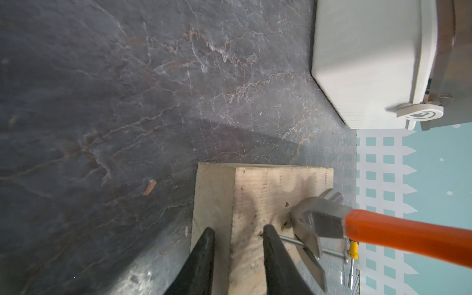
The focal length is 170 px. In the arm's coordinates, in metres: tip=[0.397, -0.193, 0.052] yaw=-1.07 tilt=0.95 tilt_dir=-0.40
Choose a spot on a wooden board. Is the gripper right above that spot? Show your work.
Wooden board: pixel (246, 197)
Going straight down, the gripper lands at: (238, 236)
Gap right in the picture: about 0.004 m
Gap up in the picture: about 0.020 m
Picture right, in the arm's axes = (cos(yaw), sin(yaw)) = (cos(-1.07), sin(-1.07)) = (0.480, -0.877)
Picture up, in the arm's axes = (-sin(yaw), cos(yaw)) = (0.877, 0.480)
Move = gap right * picture right + gap up * picture up = 0.004 * (0.480, -0.877) + 0.020 * (0.877, 0.480) = (0.019, 0.006) m
Goal = tip + move = (0.397, -0.193) + (0.019, 0.006) = (0.416, -0.187) m
Distance to move = sqrt(0.019^2 + 0.006^2) = 0.01992 m
Lined up (within 0.02 m)? 0.01992 < 0.02, so yes
